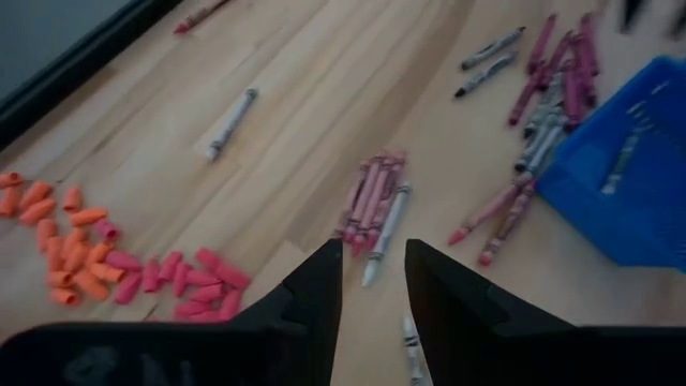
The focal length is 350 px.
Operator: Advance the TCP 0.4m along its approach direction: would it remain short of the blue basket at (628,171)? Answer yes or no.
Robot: No.
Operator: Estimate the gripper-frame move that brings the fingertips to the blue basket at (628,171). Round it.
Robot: Right: 0.24m, down: 0.03m, forward: 0.20m.
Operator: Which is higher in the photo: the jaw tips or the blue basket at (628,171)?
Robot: The blue basket at (628,171).
